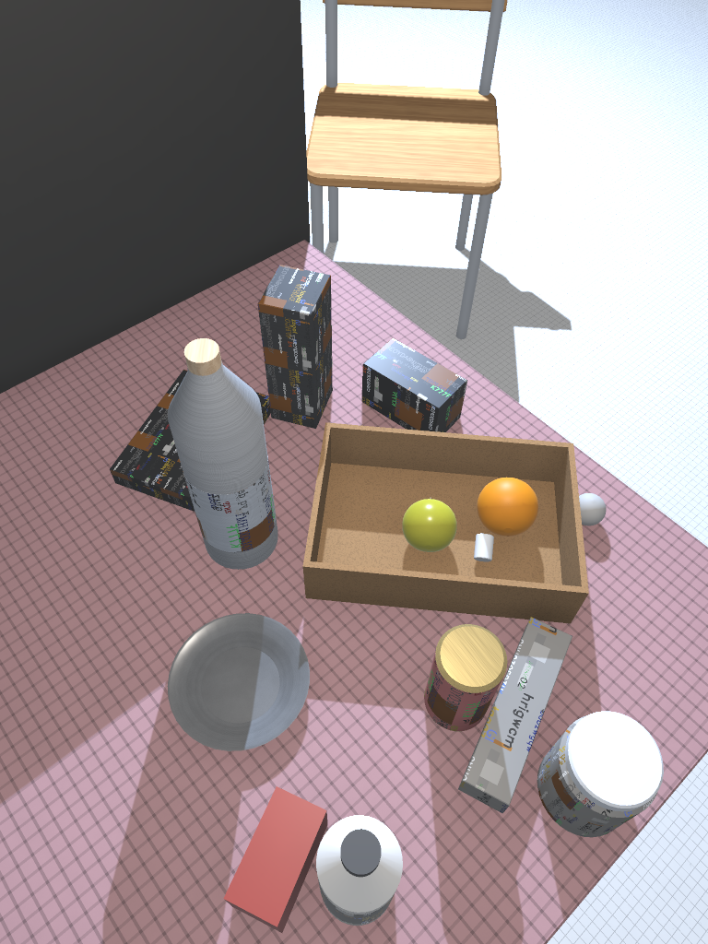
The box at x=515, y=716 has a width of 46 mm.
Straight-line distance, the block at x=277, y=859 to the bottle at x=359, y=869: 123 mm.
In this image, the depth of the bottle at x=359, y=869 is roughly 527 mm.
